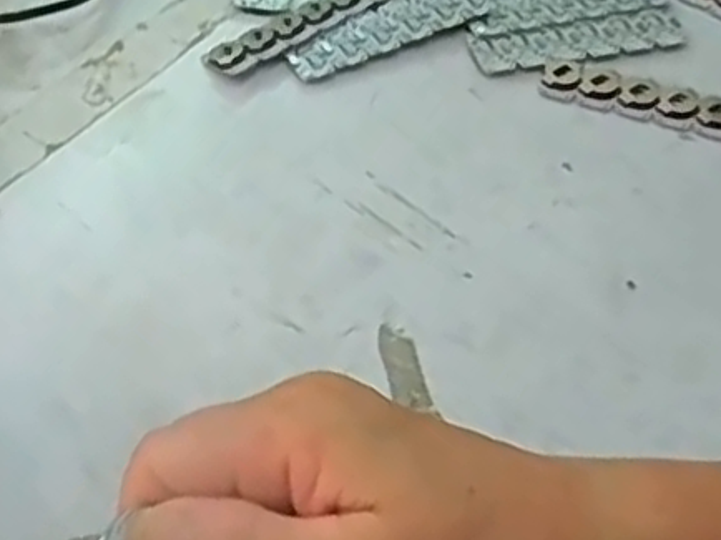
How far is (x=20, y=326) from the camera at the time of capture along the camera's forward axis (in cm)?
39.4

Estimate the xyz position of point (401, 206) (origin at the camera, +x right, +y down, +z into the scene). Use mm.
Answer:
(17, -27, 447)

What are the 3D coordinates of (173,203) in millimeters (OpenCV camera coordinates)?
(-80, -28, 437)

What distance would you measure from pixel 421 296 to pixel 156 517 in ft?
0.612

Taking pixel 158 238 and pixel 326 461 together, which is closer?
pixel 326 461

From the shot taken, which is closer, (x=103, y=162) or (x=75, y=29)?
(x=103, y=162)

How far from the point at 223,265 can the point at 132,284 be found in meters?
0.038

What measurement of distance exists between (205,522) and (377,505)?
0.042 m

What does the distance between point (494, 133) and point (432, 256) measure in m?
0.080

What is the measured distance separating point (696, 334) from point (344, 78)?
0.195m

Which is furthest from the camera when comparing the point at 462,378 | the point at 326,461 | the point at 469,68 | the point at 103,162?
the point at 469,68

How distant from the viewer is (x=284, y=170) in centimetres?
45.6

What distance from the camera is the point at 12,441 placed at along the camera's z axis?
14.58 inches

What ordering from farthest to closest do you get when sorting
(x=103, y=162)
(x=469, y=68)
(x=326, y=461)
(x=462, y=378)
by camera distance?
(x=469, y=68), (x=103, y=162), (x=462, y=378), (x=326, y=461)

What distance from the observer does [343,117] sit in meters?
0.475

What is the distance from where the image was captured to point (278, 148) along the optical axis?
462 millimetres

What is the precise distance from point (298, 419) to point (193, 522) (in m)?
0.035

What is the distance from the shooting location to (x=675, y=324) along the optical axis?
42.1 cm

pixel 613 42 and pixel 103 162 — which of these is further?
pixel 613 42

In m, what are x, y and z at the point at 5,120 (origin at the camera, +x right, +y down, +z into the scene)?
(-0.163, -0.068, 0.464)

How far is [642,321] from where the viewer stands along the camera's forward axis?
0.421m

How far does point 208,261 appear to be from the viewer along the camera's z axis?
1.379 feet

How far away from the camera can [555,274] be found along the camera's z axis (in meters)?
0.429
